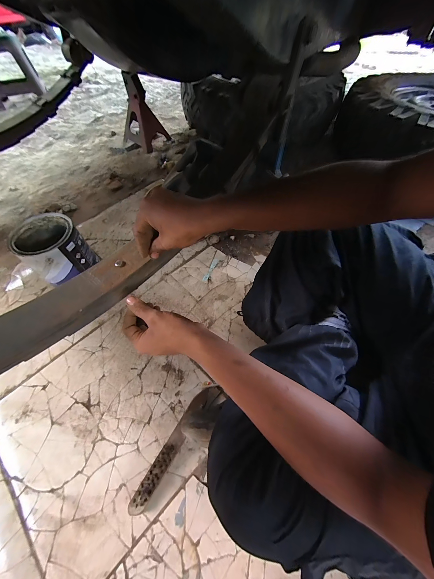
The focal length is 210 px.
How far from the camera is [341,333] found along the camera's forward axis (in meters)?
0.400

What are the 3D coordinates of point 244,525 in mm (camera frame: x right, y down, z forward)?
(30, 252, 228)

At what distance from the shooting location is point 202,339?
0.289 m

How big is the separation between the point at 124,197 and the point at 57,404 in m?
0.681

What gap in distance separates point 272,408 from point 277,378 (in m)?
0.038

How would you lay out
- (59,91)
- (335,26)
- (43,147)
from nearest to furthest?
(335,26) < (59,91) < (43,147)

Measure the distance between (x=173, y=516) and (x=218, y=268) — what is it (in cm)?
55.5

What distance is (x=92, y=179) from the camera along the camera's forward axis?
84.3 cm

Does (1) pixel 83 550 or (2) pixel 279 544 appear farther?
(1) pixel 83 550

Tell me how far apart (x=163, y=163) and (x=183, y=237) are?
2.616 feet

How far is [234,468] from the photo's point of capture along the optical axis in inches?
9.86

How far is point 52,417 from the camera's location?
0.455 meters

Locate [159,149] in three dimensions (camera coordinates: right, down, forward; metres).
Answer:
(-0.263, -0.640, 0.979)

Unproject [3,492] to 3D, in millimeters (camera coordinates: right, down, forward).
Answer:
(-389, 369, 388)

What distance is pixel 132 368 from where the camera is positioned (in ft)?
1.672

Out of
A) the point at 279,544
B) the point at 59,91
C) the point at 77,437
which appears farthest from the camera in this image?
the point at 59,91

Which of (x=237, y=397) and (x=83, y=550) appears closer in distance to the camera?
(x=237, y=397)

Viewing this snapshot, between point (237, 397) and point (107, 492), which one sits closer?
point (237, 397)

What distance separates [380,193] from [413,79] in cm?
114.4

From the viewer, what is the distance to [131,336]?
32.4 cm

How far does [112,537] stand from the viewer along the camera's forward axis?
36.3 cm

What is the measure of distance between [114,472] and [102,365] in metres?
0.210

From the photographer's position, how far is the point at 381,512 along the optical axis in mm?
187
